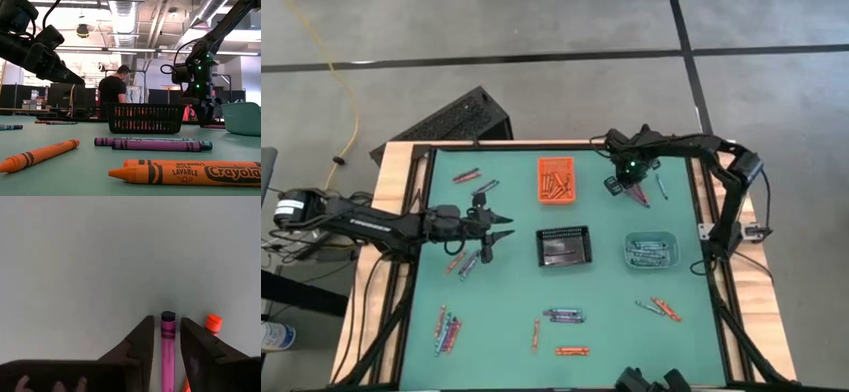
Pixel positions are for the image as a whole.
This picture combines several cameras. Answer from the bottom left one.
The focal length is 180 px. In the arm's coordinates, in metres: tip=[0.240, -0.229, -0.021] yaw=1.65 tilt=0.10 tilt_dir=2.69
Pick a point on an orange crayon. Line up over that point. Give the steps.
Orange crayon: pixel (210, 325)
Where the gripper would land: (165, 323)
Error right in the picture ≈ 0.023 m
Error up in the picture ≈ 0.005 m
Picture right, in the arm's axes = (cos(yaw), sin(yaw)) = (cos(1.65), sin(1.65)) = (-0.079, 0.997)
Picture up, in the arm's axes = (-sin(yaw), cos(yaw)) = (-0.997, -0.079)
Move = error right * picture right + error up * picture up = 0.023 * (-0.079, 0.997) + 0.005 * (-0.997, -0.079) = (-0.007, 0.023) m
Target = tip + move = (0.240, -0.229) + (-0.007, 0.023) = (0.233, -0.206) m
Length of the move = sqrt((-0.007)^2 + 0.023^2) = 0.024 m
Already lined up (within 0.02 m)? 0.024 >= 0.02, so no
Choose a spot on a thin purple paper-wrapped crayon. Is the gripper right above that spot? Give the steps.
Thin purple paper-wrapped crayon: pixel (168, 346)
Where the gripper would land: (165, 323)
Error right in the picture ≈ 0.000 m
Error up in the picture ≈ -0.008 m
Picture right, in the arm's axes = (cos(yaw), sin(yaw)) = (cos(1.65), sin(1.65)) = (-0.079, 0.997)
Picture up, in the arm's axes = (-sin(yaw), cos(yaw)) = (-0.997, -0.079)
Move = error right * picture right + error up * picture up = 0.000 * (-0.079, 0.997) + (-0.008) * (-0.997, -0.079) = (0.008, 0.001) m
Target = tip + move = (0.240, -0.229) + (0.008, 0.001) = (0.248, -0.228) m
Length of the move = sqrt(0.008^2 + 0.001^2) = 0.008 m
Lined up (within 0.02 m)? 0.008 < 0.02, so yes
